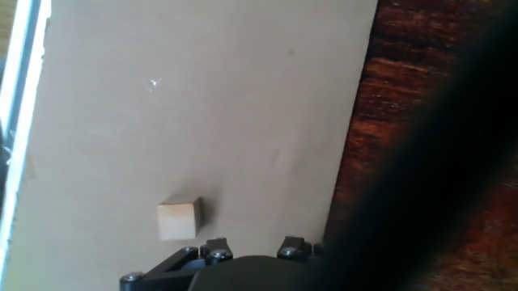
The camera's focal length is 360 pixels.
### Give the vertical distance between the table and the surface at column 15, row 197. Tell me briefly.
It's 0.0cm up.

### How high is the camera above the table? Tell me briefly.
It's 34.2cm up.

